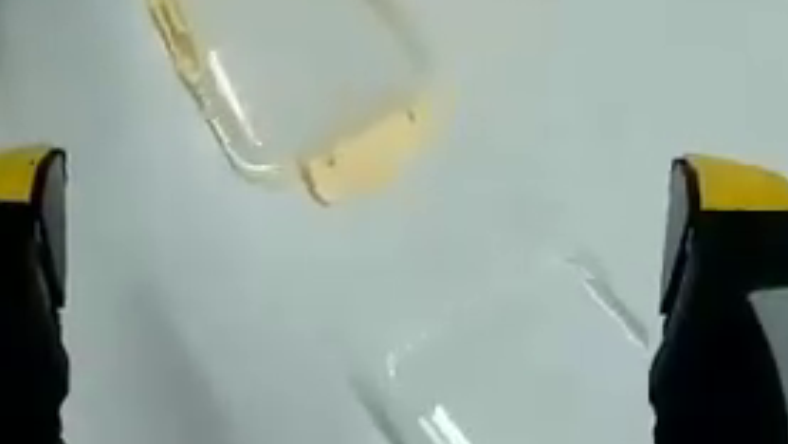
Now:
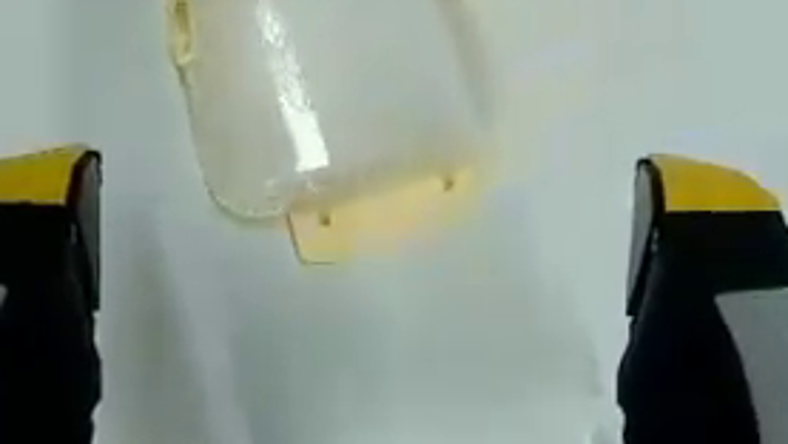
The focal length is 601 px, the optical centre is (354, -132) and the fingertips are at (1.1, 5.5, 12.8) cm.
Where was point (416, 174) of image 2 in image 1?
[384, 114]
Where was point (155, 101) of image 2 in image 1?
[175, 112]
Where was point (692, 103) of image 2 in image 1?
[609, 31]
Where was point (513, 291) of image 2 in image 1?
[488, 184]
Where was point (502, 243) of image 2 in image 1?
[473, 155]
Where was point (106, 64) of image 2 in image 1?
[128, 92]
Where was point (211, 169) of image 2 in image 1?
[232, 150]
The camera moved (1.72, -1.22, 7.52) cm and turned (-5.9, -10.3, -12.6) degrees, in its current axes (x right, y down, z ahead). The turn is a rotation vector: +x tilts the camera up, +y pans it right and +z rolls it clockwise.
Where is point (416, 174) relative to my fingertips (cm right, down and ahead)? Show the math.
In image 1: (384, 114)
Lens distortion: too large to triangulate
Depth by eye ≈ 18.5 cm
Right of the camera ≈ 2.1 cm
Down from the camera ≈ 10.4 cm
Offset = (right, down, depth) - fingertips = (2.1, 10.4, 18.5) - (1.1, 5.5, 12.8) = (1.0, 4.9, 5.7) cm
Would closing now pinch that exact spot? no
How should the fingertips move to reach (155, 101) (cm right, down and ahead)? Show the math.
In image 1: (175, 112)
Lens distortion: noticeable, but triangulation still works here
Corrected for the turn = (175, 112) rotated by (5.9, 10.3, 12.6) degrees = (253, 5)
Shift in x = 253 - 155 = 98 px
Pixels from centre = 253 - 354 = -101 px
Depth = (focal length · move right - pixels from centre · move ahead) / shift = (601 · 1.72 - (-101) · 7.52) / 98 = (1033.72 - (-759.52)) / 98 = 1793.24 / 98 = 18.3 cm
Right of the camera ≈ -6.7 cm
Down from the camera ≈ 7.8 cm
Offset = (right, down, depth) - fingertips = (-6.7, 7.8, 18.3) - (1.1, 5.5, 12.8) = (-7.8, 2.3, 5.5) cm
Would closing now pinch that exact spot? no
